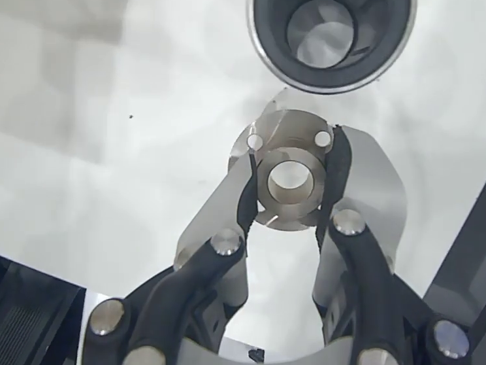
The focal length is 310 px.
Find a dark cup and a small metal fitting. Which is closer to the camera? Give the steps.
Dark cup: pixel (268, 11), depth ≈ 9.9 cm
Small metal fitting: pixel (287, 135), depth ≈ 12.5 cm
Depths: 9.9 < 12.5
Closer: dark cup
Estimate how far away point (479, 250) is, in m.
0.76
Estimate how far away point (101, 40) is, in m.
0.17
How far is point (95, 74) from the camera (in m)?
0.18
